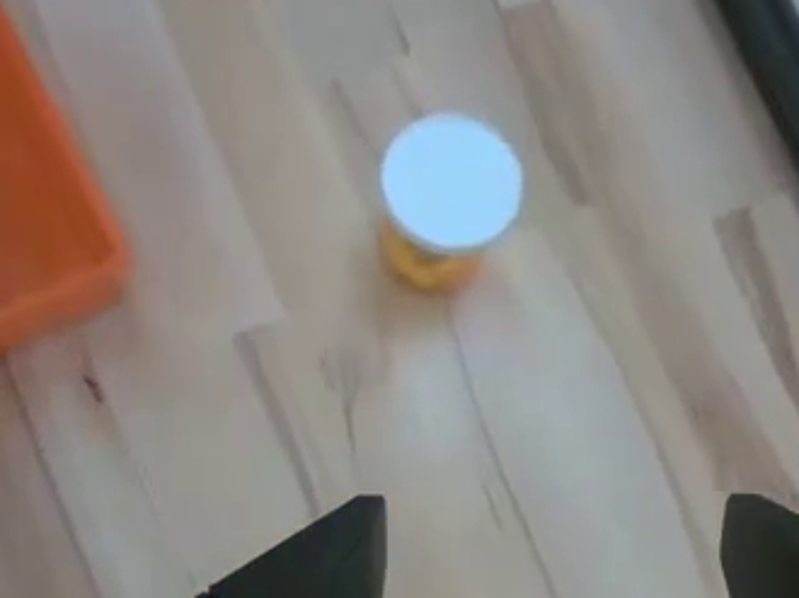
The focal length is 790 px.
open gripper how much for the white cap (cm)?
Around 4.3 cm, I'd say.
